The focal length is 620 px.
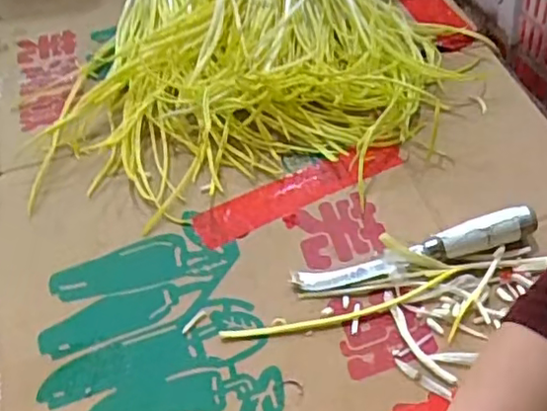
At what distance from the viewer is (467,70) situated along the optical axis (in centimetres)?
65.1

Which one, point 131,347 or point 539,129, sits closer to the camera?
point 131,347

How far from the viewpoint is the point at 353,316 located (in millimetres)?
484

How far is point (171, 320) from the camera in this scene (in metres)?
0.52

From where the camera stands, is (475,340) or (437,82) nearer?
(475,340)

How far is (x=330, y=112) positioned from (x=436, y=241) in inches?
8.08

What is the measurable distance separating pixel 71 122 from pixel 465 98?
1.317 ft

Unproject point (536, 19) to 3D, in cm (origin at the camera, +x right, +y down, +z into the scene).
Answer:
(31.6, -22.4, 72.9)

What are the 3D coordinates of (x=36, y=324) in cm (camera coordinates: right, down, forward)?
(-19.1, 9.9, 53.8)

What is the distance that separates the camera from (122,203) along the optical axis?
61.8cm

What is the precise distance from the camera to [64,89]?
74.6cm

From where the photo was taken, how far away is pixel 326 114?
0.64m

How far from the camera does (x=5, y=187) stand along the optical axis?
2.137 feet

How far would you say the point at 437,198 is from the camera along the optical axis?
1.837ft

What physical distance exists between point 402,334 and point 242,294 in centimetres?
13.7

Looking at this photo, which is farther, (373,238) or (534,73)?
(534,73)

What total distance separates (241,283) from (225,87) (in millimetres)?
205

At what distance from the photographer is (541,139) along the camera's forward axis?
22.98 inches

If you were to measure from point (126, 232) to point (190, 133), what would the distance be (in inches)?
4.87

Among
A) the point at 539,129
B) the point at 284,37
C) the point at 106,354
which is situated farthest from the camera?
the point at 284,37

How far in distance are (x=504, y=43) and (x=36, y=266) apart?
2.015 feet

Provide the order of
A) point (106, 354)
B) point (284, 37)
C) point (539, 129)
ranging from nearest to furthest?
point (106, 354)
point (539, 129)
point (284, 37)

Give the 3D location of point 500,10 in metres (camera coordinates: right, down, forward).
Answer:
(0.290, -0.249, 0.782)
